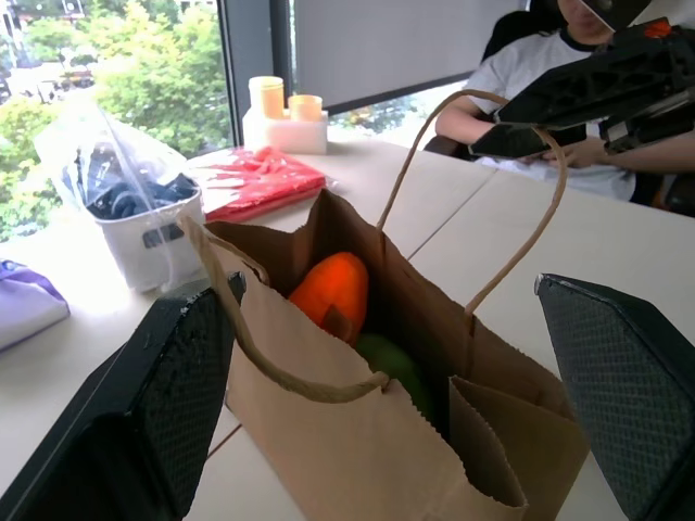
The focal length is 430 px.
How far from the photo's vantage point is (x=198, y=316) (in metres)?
0.08

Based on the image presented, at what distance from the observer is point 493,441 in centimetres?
13.0

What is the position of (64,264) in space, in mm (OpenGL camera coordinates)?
(-302, -1, -460)

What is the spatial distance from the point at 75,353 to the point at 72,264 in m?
0.14

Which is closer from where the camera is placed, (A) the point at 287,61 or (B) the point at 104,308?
(B) the point at 104,308

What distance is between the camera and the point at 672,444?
0.06 meters

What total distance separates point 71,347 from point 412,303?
0.31m

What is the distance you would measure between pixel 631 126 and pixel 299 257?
0.583 feet

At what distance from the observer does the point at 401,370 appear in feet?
0.76

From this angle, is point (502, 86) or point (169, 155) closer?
point (169, 155)

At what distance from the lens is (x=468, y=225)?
55.2 centimetres

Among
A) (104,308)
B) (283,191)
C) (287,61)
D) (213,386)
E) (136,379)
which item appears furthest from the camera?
(287,61)

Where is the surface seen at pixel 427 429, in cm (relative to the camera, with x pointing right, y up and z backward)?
(2.4, -4.9, -12.5)

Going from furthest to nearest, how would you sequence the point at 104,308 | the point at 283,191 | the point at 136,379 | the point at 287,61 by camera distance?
the point at 287,61, the point at 283,191, the point at 104,308, the point at 136,379

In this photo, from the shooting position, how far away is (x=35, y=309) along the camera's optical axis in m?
0.37

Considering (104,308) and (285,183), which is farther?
(285,183)

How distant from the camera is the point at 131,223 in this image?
37.6 centimetres

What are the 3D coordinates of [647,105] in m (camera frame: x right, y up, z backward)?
(0.125, 0.065, -0.173)

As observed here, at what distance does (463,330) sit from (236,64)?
104.3 cm

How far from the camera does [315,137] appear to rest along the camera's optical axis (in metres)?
0.74

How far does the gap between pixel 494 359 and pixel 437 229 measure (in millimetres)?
366

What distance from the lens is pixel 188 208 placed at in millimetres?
404
